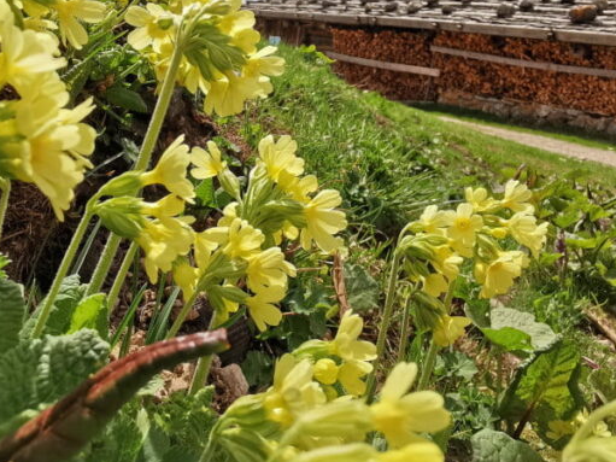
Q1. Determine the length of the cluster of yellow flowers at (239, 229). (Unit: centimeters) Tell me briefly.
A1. 10cm end to end.

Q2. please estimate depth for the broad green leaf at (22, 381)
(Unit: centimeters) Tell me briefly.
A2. Its depth is about 25cm.

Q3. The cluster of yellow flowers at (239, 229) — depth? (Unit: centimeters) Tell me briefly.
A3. 31cm from the camera.

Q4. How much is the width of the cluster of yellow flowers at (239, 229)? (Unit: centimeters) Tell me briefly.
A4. Roughly 7cm.

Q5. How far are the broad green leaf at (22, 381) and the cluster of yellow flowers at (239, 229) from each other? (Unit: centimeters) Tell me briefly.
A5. Straight line: 10cm.

